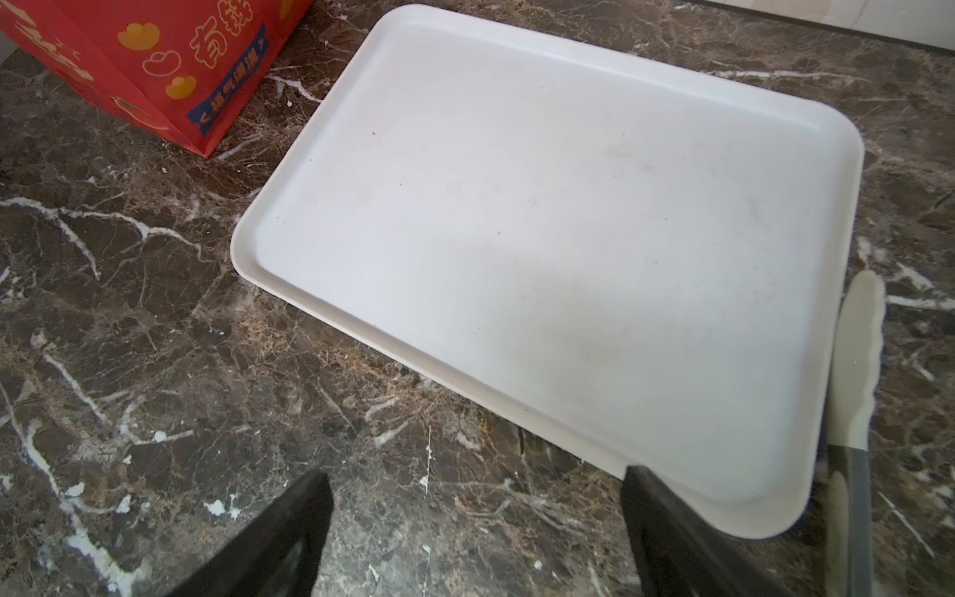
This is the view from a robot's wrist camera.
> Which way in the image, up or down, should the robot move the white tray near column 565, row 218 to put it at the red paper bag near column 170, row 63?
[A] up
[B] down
A
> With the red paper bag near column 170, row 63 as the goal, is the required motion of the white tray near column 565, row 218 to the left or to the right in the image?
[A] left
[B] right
A
